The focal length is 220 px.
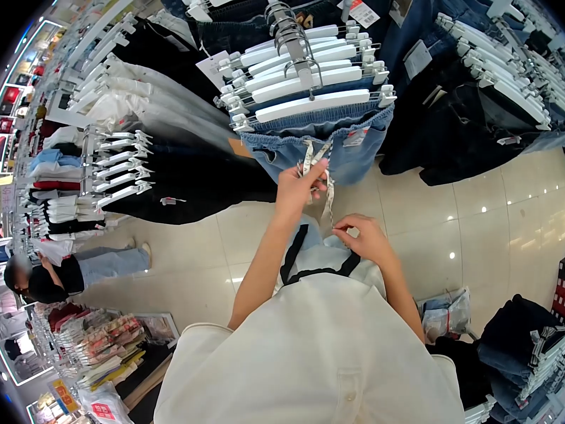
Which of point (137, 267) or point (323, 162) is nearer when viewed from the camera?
point (323, 162)

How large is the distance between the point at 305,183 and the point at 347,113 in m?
0.164

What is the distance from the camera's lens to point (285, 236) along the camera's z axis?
0.400 meters

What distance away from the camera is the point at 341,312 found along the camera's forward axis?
288 millimetres

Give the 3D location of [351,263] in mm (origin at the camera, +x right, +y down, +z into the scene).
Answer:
(154, 115, 458)

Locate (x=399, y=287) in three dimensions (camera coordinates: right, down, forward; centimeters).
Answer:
(23.2, 14.7, 36.6)

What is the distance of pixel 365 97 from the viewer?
1.039ft

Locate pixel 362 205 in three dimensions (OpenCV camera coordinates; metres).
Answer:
(0.582, -0.051, 1.501)

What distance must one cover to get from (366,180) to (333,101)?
1.225 m

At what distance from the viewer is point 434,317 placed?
1.119m

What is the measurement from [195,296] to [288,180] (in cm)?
176.8

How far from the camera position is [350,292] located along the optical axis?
13.87 inches

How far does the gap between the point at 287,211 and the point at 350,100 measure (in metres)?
0.231

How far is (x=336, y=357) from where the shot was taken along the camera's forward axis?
0.671 feet

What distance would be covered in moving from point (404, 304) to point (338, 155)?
0.416m

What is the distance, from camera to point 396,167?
1.088 meters

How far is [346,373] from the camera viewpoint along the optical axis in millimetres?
175

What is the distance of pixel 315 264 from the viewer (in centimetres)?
50.2

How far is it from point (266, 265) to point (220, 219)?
4.369ft
